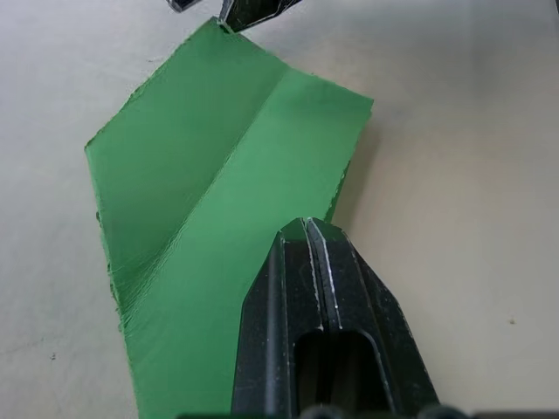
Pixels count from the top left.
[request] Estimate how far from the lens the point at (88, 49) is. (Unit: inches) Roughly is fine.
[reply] Approx. 6 inches
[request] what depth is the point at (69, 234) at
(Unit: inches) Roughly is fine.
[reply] Approx. 5 inches
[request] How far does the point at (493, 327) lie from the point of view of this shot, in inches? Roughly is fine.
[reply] Approx. 5 inches
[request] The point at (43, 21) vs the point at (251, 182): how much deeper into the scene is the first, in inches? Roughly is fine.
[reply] Approx. 2 inches
